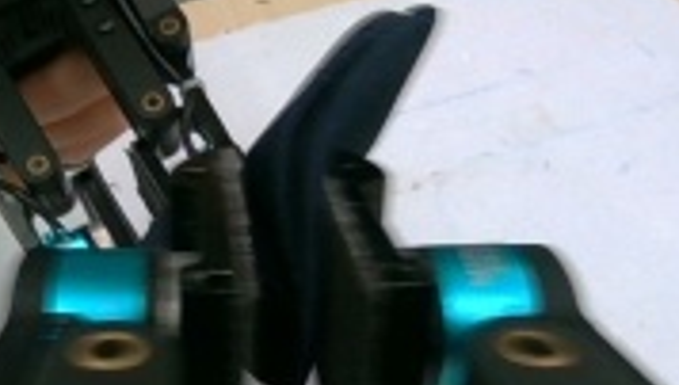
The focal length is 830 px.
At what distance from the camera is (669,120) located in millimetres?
463

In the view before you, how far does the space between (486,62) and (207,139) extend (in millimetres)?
336

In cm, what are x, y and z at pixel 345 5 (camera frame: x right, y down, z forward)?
(0.1, -12.9, 58.2)

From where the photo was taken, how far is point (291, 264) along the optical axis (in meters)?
0.103

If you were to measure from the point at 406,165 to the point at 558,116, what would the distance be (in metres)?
0.088

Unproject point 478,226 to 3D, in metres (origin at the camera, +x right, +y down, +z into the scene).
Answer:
(0.063, 0.016, 0.411)

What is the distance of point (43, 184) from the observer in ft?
0.605

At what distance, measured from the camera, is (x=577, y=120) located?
468 millimetres

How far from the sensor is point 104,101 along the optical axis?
239mm

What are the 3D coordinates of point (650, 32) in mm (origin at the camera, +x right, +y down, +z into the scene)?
(177, -94, 525)

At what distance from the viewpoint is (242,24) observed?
23.22 inches

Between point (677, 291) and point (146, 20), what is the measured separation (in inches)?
10.49

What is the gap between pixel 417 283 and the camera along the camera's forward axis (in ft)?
0.275

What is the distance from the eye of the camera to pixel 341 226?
9.3 cm

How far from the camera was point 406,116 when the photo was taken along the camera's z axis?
48.0cm
